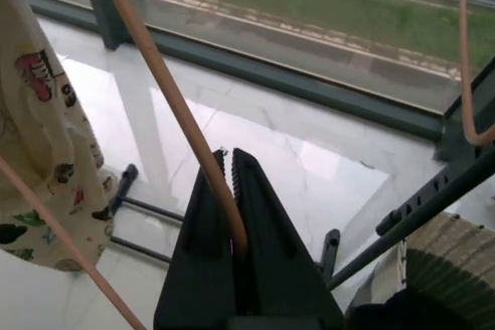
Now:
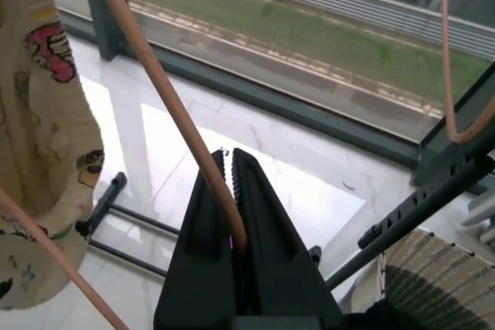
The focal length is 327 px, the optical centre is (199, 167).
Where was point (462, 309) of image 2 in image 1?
[492, 292]
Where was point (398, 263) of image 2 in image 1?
[422, 246]
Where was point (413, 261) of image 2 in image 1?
[437, 244]
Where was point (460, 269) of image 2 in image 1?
[489, 251]
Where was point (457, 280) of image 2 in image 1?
[486, 263]
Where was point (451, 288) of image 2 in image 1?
[480, 271]
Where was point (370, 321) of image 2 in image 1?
[389, 313]
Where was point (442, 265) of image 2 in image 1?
[469, 247]
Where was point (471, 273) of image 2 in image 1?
out of view
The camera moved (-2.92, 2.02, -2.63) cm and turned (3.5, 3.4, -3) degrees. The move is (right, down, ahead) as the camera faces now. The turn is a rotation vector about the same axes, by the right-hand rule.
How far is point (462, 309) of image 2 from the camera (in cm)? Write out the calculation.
In image 1: (492, 292)
Lens distortion: too large to triangulate
Depth ≈ 72.9 cm
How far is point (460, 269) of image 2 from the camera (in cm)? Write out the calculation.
In image 1: (489, 251)
Lens distortion: too large to triangulate
Depth ≈ 68.5 cm
